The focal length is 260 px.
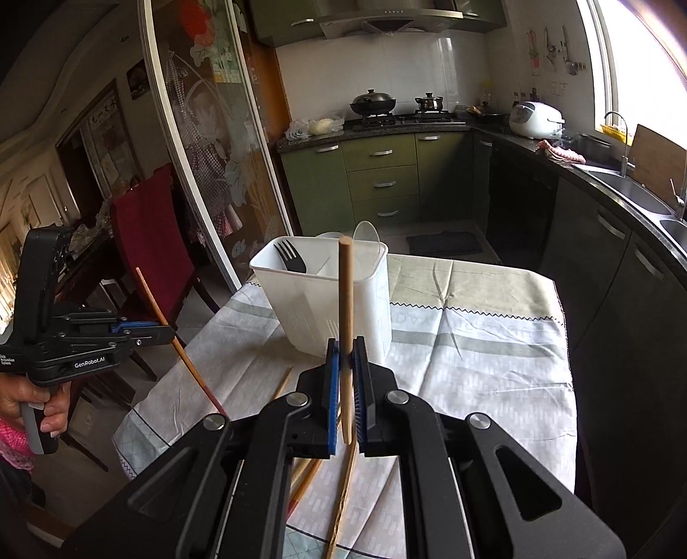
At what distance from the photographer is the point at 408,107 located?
1.713 metres

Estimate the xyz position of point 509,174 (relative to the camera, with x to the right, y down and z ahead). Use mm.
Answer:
(834, -543, 1034)

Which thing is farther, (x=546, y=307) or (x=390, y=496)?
(x=546, y=307)

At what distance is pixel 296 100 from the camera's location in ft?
5.703

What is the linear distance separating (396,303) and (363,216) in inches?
59.64

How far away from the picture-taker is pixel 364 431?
0.222ft

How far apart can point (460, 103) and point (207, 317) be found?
98.92 inches

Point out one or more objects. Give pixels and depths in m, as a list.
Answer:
- holder (326, 301): 0.258 m

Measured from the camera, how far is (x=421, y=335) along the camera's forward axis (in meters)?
0.355

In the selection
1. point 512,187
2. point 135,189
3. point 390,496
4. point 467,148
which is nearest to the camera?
point 390,496

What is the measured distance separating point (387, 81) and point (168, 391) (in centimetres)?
224.5

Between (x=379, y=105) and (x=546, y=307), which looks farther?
(x=379, y=105)

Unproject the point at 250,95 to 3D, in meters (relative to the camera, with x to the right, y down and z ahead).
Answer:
(-0.512, -1.062, 1.151)

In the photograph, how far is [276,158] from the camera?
1552 mm

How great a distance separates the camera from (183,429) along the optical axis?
0.947 ft

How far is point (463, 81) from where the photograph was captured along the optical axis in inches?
58.86

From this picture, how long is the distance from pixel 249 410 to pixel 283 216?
150.2 centimetres

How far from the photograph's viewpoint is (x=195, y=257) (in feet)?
6.750
